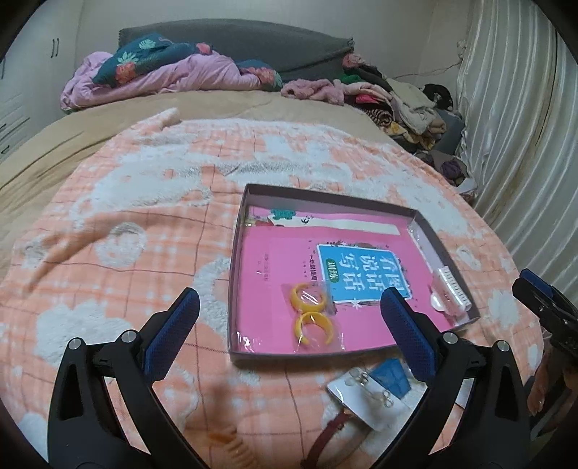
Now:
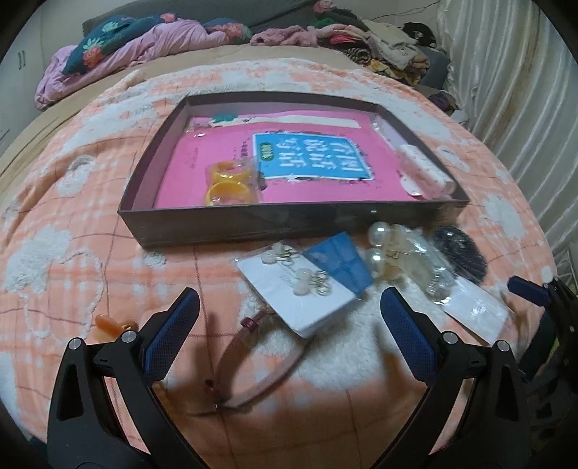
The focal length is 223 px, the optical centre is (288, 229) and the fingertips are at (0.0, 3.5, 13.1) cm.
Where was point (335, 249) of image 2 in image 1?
[391, 371]
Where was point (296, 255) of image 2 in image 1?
[367, 378]
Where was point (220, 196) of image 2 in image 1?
[307, 327]
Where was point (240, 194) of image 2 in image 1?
[323, 325]
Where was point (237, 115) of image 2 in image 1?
[295, 212]
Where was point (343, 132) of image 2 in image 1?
[387, 243]
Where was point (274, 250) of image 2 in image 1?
[351, 374]
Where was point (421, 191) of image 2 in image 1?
[445, 308]
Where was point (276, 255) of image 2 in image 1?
[354, 379]
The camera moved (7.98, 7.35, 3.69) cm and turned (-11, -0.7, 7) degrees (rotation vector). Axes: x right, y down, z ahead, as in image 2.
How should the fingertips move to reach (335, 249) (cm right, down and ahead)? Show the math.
In image 1: (391, 371)
Lens distortion: too large to triangulate
Depth ≈ 13.8 cm
Right of the camera = (x - centre x) · depth / focal length = (335 - 288) · 13.8 / 223 = 2.9 cm
Down from the camera = (y - centre y) · depth / focal length = (249 - 229) · 13.8 / 223 = 1.2 cm
From the fingertips = (right, down, depth) - fingertips = (2.9, 1.2, 13.8) - (0.0, 3.5, 13.1) = (2.9, -2.3, 0.7) cm
Would the fingertips close on that exact spot? no
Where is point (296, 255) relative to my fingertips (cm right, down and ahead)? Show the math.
In image 1: (367, 378)
Lens distortion: too large to triangulate
Depth ≈ 13.7 cm
Right of the camera = (x - centre x) · depth / focal length = (296 - 288) · 13.7 / 223 = 0.5 cm
Down from the camera = (y - centre y) · depth / focal length = (255 - 229) · 13.7 / 223 = 1.6 cm
From the fingertips = (right, down, depth) - fingertips = (0.5, 1.6, 13.7) - (0.0, 3.5, 13.1) = (0.5, -1.9, 0.6) cm
Would the fingertips close on that exact spot? maybe
